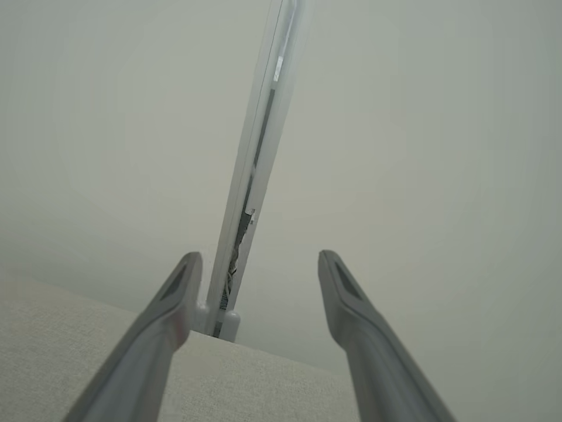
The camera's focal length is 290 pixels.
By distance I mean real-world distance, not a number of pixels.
What distance separates pixel [190, 211] from pixel [210, 401]? -> 374 mm
Find the distance between pixel [307, 302] and the camera. -> 648 mm
Not the pixel distance, the real one: how far is pixel [178, 192] from pixel [307, 302]? -> 368 mm
